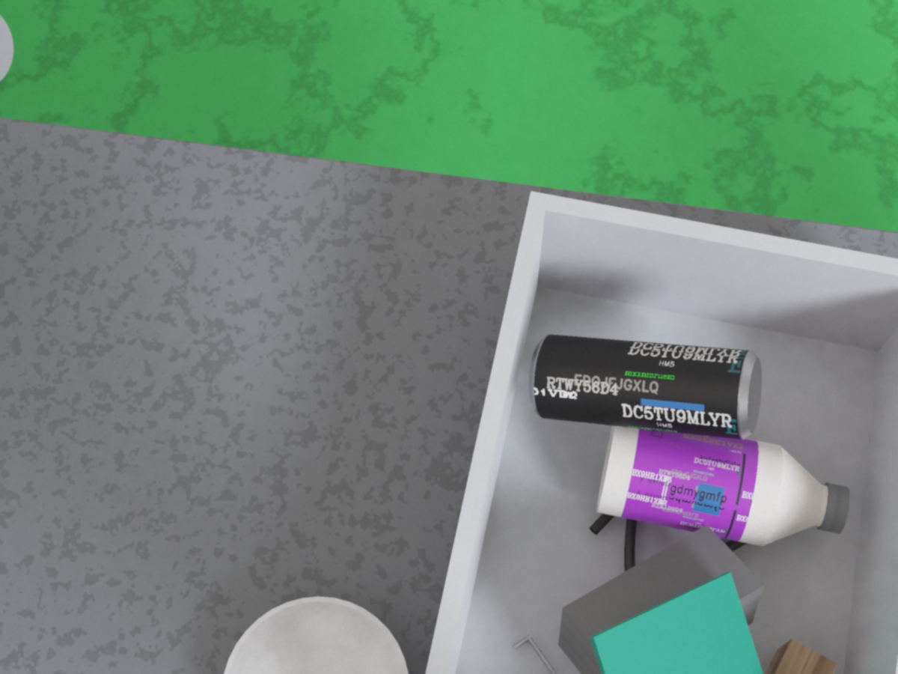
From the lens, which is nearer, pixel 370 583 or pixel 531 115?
pixel 370 583

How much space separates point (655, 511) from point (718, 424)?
7.8cm

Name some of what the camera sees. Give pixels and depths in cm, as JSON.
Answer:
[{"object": "bottle", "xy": [715, 486], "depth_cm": 81.7}]

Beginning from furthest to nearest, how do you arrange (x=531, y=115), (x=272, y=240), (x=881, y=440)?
(x=531, y=115)
(x=272, y=240)
(x=881, y=440)

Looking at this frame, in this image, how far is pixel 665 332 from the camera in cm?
92.6

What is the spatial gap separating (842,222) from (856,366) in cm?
96.9

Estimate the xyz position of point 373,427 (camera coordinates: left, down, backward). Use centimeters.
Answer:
(5.1, 6.1, -90.8)

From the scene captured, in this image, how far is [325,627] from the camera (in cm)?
84.7

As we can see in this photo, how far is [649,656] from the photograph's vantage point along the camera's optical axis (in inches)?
29.49

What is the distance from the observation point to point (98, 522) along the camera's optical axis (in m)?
0.887

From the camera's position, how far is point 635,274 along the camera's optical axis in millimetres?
889

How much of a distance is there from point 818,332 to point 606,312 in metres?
0.143

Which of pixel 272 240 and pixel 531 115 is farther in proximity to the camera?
pixel 531 115

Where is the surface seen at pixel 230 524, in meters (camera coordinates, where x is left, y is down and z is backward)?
(0.144, 0.124, -0.885)

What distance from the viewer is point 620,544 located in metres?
0.873

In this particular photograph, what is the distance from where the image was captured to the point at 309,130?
74.73 inches

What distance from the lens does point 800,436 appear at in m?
0.897

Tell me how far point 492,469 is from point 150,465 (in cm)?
24.4
